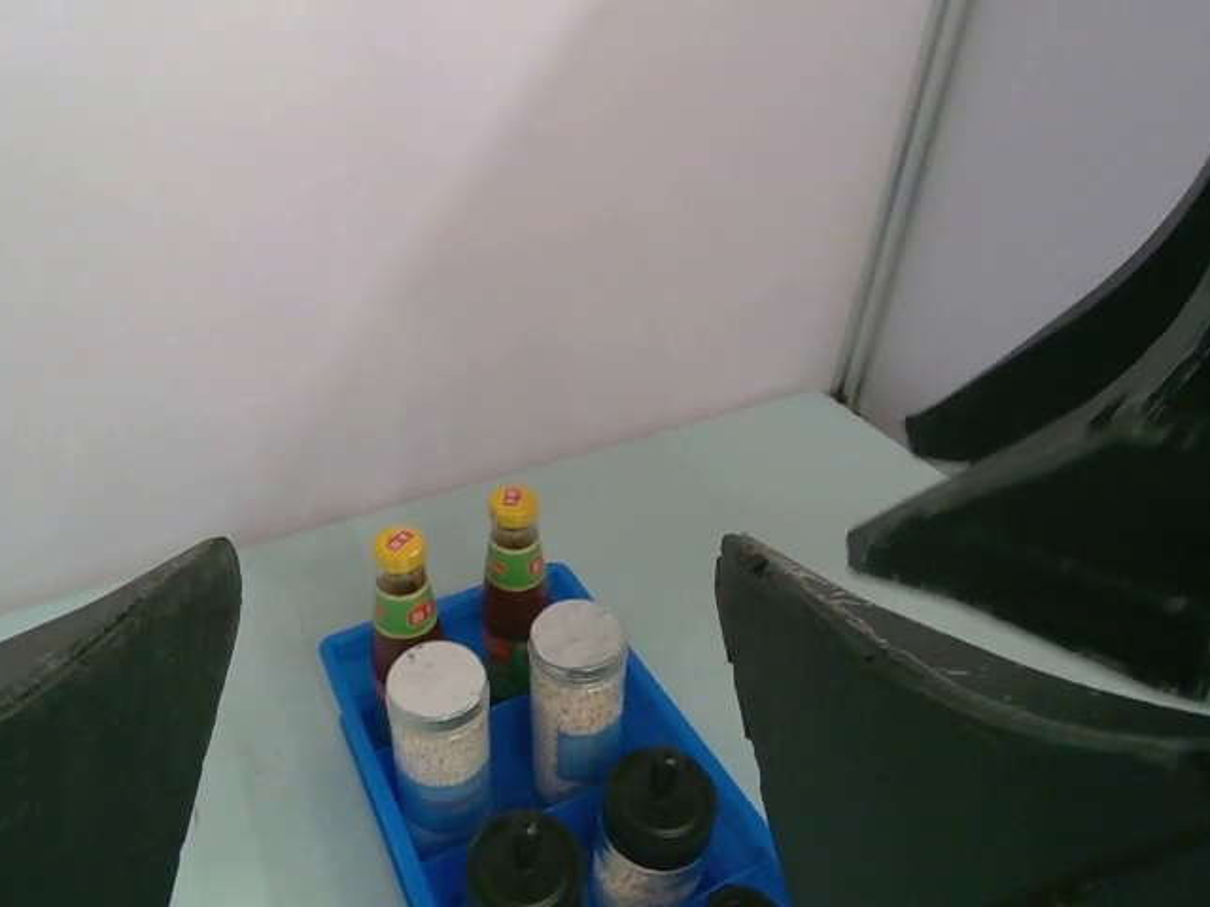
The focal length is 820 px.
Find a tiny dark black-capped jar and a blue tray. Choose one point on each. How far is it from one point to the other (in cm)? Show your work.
Tiny dark black-capped jar: pixel (656, 821), depth: about 43.4 cm
Blue tray: pixel (740, 860), depth: about 47.7 cm
Difference in the image plane: about 7.3 cm
Depth difference = 47.7 - 43.4 = 4.3 cm
Straight-line distance = sqrt(difference in the image plane^2 + depth difference^2) = sqrt(7.3^2 + 4.3^2) = 8.5 cm
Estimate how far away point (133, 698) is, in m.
0.103
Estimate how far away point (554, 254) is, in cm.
76.2
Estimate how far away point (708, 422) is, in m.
0.953
